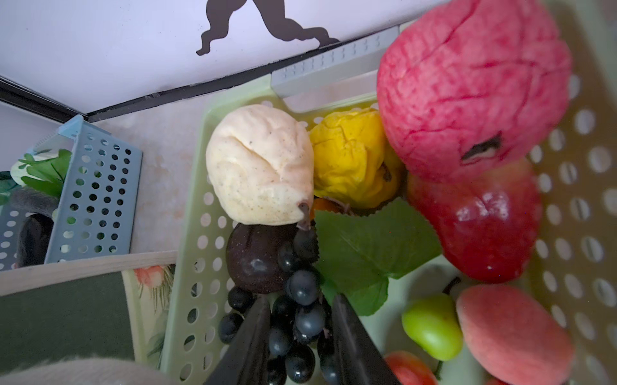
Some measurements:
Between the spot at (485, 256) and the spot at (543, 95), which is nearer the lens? The spot at (543, 95)
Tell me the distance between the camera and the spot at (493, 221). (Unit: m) About 0.106 metres
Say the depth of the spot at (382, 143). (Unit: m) About 0.128 metres
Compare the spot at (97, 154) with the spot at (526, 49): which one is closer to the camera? The spot at (526, 49)
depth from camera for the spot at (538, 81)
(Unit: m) About 0.069 metres
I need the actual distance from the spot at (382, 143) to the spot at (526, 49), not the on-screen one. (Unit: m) About 0.067 metres
